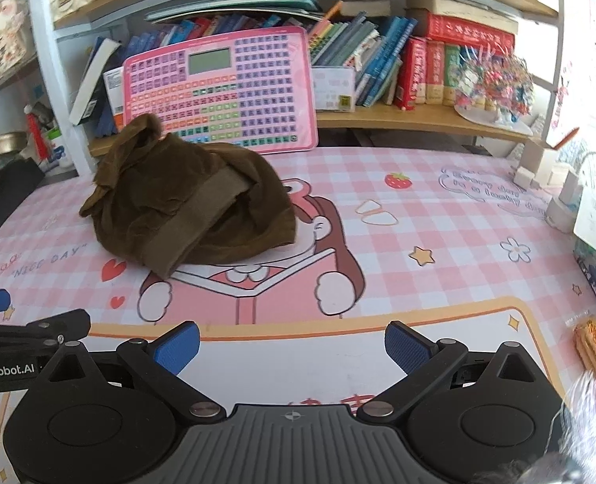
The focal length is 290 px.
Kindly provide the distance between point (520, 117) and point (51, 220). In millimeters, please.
890 millimeters
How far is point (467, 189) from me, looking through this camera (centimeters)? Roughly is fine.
35 centimeters
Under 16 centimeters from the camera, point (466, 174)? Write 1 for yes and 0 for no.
0
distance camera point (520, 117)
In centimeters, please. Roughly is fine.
43 centimeters
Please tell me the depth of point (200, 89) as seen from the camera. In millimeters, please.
400 millimeters
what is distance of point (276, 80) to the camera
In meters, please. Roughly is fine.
0.40 meters
